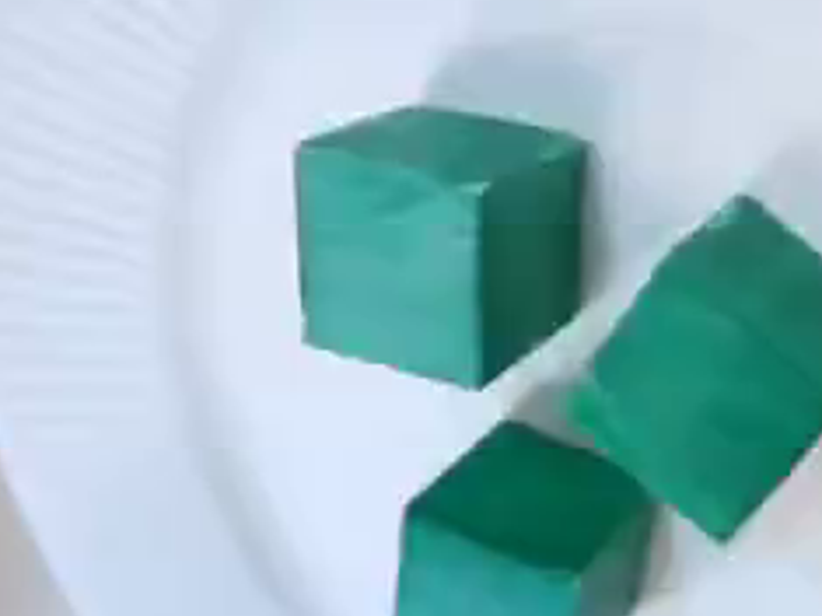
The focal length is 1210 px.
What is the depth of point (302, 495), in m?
0.185
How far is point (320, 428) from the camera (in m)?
0.180
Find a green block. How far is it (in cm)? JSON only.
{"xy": [435, 215], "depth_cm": 12.7}
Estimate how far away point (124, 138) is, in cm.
16.9
